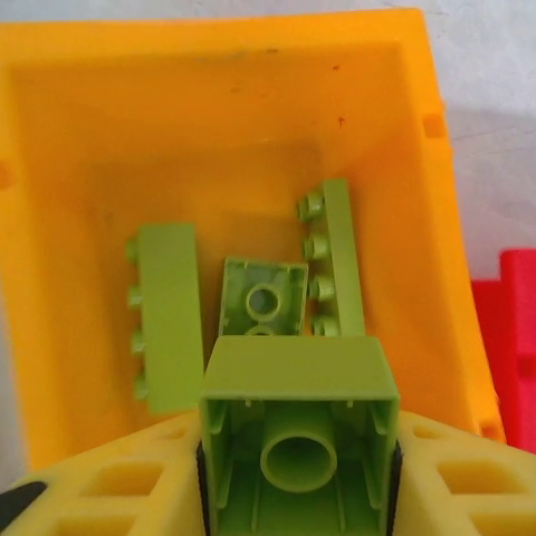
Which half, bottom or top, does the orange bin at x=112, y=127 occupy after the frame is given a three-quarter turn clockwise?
bottom
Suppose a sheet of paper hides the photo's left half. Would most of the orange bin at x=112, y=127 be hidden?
yes
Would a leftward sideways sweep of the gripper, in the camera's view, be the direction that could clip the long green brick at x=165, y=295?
yes
